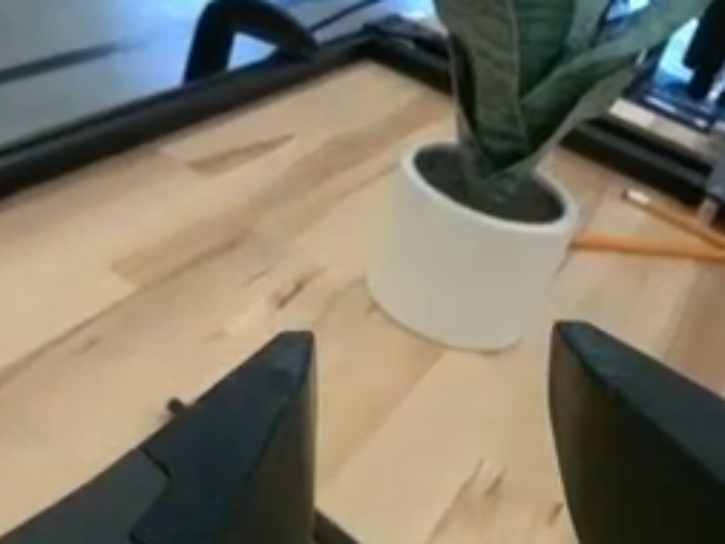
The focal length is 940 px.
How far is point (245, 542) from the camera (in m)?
0.07
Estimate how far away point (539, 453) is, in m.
0.43
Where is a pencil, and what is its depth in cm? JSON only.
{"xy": [338, 542], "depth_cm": 34.0}
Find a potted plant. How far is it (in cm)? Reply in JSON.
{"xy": [542, 64], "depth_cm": 44.2}
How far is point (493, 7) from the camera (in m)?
0.40
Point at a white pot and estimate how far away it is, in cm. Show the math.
Location: (464, 266)
Endpoints: (391, 225), (551, 280)
Apparent size = √((551 - 391)² + (280 - 225)²) = 169 px
Actual size ≈ 8.6 cm
Distance = focal length × actual size / apparent size = 940 × 8.6 / 169 = 47.8 cm
